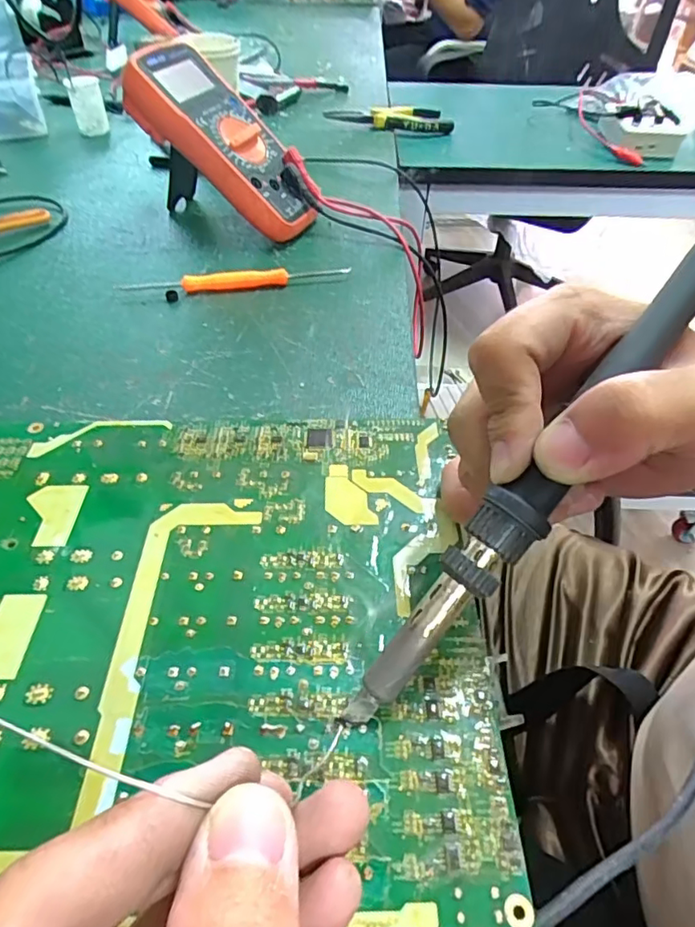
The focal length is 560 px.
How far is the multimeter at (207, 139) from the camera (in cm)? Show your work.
Edges: (178, 37), (277, 243)
True span parallel to the image plane ≈ 18.8 cm
Span in the image = √((277 − 178)² + (243 − 37)²) = 229 px
Depth = focal length × true span / span in the image = 560 × 18.8 / 229 = 46.0 cm
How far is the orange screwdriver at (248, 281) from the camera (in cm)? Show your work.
Edges: (117, 289), (350, 272)
True span parallel to the image plane ≈ 17.6 cm
Span in the image = √((350 − 117)² + (289 − 272)²) = 234 px
Depth = focal length × true span / span in the image = 560 × 17.6 / 234 = 42.1 cm
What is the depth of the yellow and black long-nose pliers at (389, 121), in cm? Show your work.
Edges: (326, 112), (454, 124)
True span parallel to the image plane ≈ 15.7 cm
Span in the image = √((454 − 326)² + (124 − 112)²) = 129 px
Depth = focal length × true span / span in the image = 560 × 15.7 / 129 = 68.2 cm
